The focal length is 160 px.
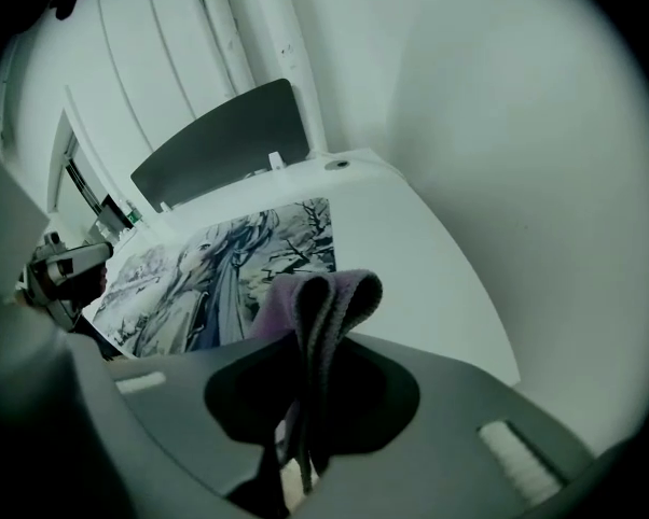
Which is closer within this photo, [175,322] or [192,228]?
[175,322]

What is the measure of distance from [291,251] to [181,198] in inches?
27.15

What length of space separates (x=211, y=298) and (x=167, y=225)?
1.721 feet

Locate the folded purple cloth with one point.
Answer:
(322, 297)

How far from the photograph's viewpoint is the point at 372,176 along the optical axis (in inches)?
12.29

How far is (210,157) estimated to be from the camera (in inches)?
16.56

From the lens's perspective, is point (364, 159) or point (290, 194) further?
point (364, 159)

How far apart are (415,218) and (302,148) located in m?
0.41

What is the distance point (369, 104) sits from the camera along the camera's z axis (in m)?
0.39

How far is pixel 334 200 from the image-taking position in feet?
0.91

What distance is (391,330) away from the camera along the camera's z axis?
13.2 cm

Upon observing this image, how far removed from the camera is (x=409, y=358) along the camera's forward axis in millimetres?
60

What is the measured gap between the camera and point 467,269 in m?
0.15

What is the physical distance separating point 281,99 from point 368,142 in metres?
0.32

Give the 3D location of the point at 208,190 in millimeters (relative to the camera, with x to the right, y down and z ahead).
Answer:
(-453, -268, 519)

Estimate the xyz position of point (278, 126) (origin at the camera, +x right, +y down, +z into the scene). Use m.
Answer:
(-0.129, -0.382, 0.373)

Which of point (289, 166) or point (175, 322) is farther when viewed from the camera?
point (289, 166)

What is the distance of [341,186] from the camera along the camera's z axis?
1.006 ft
